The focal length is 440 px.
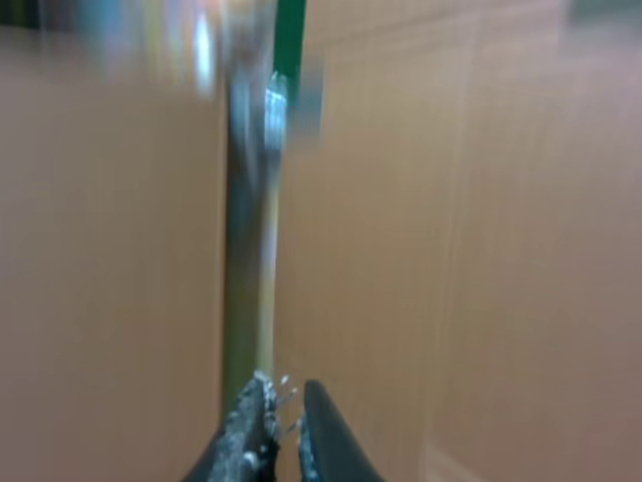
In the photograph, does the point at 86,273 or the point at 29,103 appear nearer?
the point at 29,103

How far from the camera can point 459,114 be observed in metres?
0.300

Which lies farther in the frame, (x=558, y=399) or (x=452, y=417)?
(x=452, y=417)

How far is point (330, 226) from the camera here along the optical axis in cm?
40.6

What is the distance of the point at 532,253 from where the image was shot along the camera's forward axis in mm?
274

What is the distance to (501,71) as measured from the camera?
0.275 m

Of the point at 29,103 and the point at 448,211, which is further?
the point at 29,103

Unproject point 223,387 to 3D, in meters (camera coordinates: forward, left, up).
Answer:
(0.476, 0.107, -0.161)

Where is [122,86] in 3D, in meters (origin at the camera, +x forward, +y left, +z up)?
(0.381, 0.177, 0.138)

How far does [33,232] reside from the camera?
0.349m

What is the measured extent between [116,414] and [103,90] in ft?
0.984

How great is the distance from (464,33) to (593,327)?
0.195m

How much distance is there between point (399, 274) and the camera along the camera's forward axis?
1.157ft

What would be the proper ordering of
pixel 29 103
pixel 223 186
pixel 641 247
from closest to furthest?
pixel 641 247
pixel 29 103
pixel 223 186

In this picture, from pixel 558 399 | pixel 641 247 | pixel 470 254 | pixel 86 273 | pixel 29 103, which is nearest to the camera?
pixel 641 247

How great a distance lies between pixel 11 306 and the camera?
0.345 meters

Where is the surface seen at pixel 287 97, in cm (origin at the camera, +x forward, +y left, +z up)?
(43.2, 3.4, 14.2)

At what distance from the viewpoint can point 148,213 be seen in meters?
0.408

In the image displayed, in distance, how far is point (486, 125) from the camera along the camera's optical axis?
0.287 meters

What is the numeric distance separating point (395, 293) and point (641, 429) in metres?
0.170

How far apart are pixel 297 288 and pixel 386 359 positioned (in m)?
0.125

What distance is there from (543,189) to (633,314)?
0.265 ft

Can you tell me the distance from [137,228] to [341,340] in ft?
0.712
